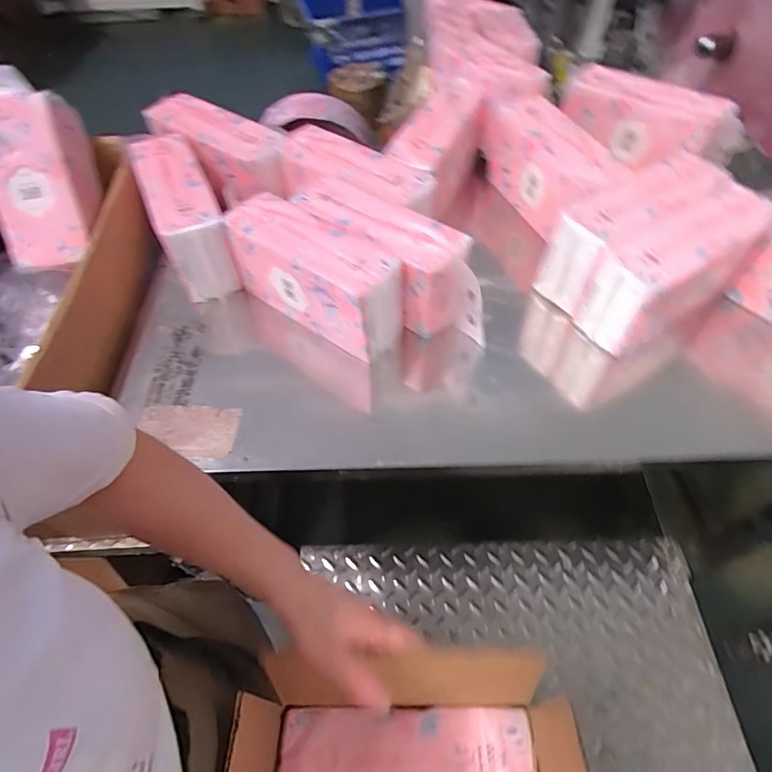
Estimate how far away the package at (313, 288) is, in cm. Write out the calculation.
Opposite edges: (224, 218), (403, 327)
Real size ≈ 28.9 cm
Apparent size = √((403 − 224)² + (327 − 218)²) = 210 px
Focal length ≈ 480 px
Distance from the camera = focal length × real size ÷ apparent size = 480 × 28.9 ÷ 210 = 66.1 cm
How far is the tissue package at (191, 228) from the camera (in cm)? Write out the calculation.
Opposite edges: (149, 136), (221, 298)
Real size ≈ 26.8 cm
Apparent size = √((221 − 149)² + (298 − 136)²) = 177 px
Distance from the camera = focal length × real size ÷ apparent size = 480 × 26.8 ÷ 177 = 72.7 cm
